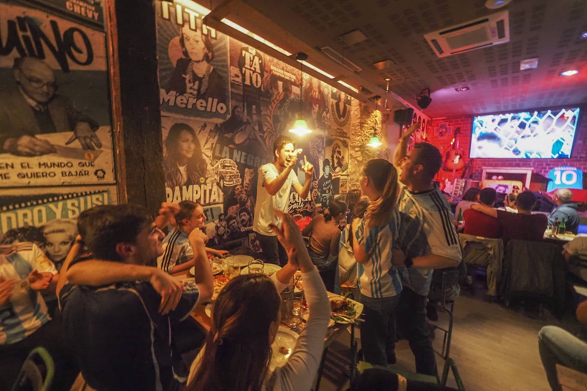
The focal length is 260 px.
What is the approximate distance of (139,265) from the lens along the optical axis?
3.98ft

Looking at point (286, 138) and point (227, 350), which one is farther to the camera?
point (286, 138)

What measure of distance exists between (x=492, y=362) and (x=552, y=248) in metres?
1.65

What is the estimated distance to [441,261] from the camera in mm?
1752

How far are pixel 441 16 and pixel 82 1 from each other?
130 inches

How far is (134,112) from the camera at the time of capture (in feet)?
7.03

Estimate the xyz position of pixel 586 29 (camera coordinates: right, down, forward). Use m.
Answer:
(3.32, -1.88, 2.97)

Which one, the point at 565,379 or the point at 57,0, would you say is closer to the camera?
the point at 565,379

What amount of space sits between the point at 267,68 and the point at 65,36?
2.24 meters

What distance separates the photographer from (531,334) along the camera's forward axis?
121 inches

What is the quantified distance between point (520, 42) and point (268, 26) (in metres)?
3.18

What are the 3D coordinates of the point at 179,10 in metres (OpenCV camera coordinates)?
(-1.17, -1.90, 2.69)

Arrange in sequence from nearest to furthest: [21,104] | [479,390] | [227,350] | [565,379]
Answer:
[227,350], [565,379], [21,104], [479,390]

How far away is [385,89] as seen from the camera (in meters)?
5.22

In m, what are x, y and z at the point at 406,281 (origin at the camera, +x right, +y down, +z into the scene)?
(0.85, 0.64, 1.97)

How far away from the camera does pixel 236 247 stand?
346cm

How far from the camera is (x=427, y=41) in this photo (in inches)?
129

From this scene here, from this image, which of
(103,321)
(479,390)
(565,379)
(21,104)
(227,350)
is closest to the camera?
(227,350)

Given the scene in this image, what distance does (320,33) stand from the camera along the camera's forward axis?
3.12 metres

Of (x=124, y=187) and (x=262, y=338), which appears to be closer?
(x=262, y=338)

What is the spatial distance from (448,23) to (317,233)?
107 inches

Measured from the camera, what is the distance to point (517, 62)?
3871 millimetres

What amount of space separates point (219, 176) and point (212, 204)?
35 centimetres
